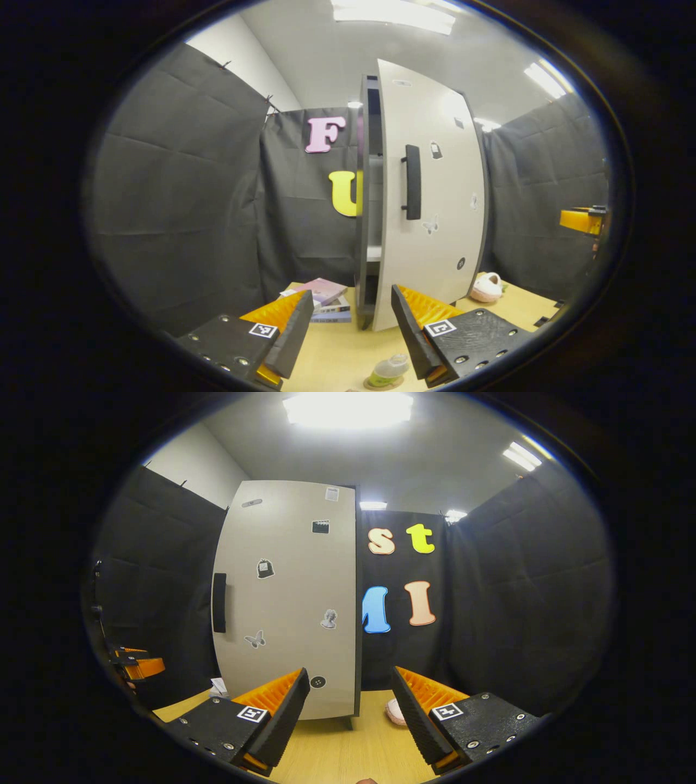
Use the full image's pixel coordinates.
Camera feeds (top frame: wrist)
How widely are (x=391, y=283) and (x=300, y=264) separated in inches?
33.65

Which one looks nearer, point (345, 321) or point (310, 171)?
point (345, 321)

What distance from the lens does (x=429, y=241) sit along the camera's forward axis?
0.957ft

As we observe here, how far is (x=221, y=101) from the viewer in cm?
67.1

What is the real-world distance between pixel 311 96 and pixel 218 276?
3372mm

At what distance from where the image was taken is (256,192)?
3.395 ft

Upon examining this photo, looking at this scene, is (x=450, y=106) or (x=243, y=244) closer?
(x=450, y=106)

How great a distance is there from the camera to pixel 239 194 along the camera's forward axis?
898mm

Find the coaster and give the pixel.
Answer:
(371, 385)

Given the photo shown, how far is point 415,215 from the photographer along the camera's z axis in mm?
225

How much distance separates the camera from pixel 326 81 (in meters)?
2.284

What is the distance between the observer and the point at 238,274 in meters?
0.739

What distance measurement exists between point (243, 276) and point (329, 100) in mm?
3404

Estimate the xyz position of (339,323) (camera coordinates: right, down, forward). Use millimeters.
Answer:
(-32, 530, 483)

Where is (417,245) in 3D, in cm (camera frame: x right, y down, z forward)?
(12.4, 9.6, 27.9)

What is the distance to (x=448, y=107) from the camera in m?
0.349

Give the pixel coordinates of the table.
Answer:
(337, 354)

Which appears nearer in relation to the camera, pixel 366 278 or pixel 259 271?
pixel 366 278

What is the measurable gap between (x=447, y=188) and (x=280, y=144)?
120.2 centimetres
